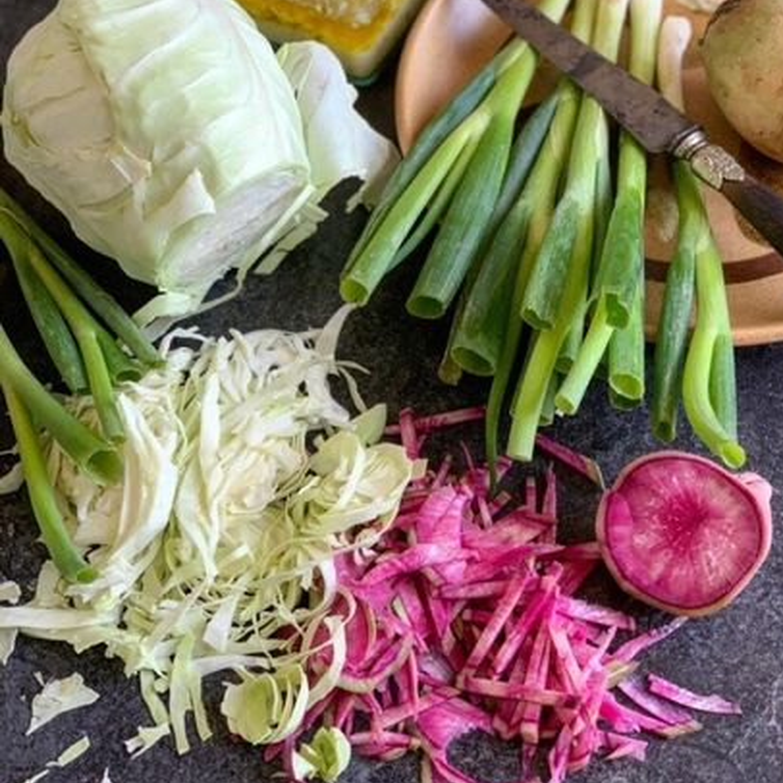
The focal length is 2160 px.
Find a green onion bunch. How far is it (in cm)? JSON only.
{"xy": [562, 226], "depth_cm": 84.8}
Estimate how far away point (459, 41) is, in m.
0.95
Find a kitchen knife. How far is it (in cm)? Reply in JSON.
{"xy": [701, 159], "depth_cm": 86.4}
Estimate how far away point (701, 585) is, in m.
0.81
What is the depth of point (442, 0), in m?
0.94
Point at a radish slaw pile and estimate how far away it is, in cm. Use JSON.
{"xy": [486, 647], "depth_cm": 80.5}
